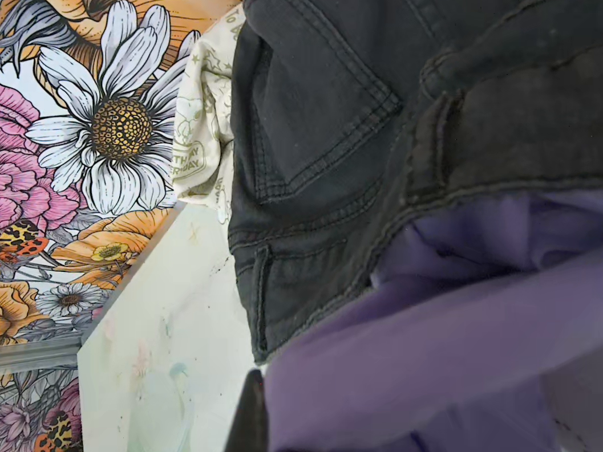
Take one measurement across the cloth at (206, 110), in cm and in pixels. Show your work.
True span ≈ 18.0 cm
Opposite edges: (199, 203), (213, 25)
Span in the image = √((213 − 199)² + (203 − 25)²) = 179 px
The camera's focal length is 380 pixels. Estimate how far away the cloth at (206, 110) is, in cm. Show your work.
Distance = focal length × true span / span in the image = 380 × 18.0 / 179 = 38.2 cm
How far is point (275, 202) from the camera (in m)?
0.249
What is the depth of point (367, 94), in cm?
21.2
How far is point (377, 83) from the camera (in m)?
0.209
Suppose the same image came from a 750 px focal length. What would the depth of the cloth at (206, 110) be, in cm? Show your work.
Distance = focal length × true span / span in the image = 750 × 18.0 / 179 = 75.4 cm
